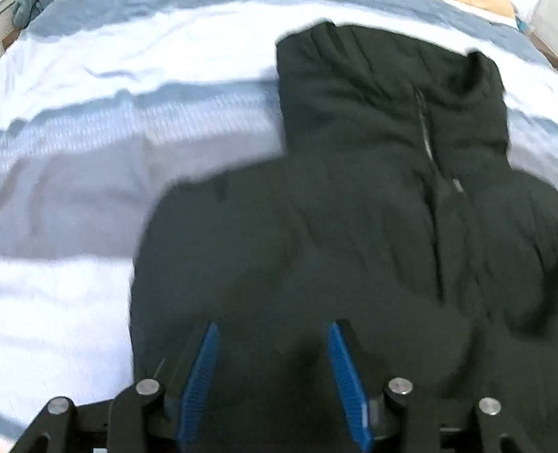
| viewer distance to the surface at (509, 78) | 18 inches |
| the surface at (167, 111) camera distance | 13 inches |
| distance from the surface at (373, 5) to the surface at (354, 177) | 24 inches |
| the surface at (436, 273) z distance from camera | 9 inches |
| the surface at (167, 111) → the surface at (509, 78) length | 25 inches |
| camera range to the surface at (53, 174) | 11 inches |
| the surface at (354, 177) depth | 9 inches |
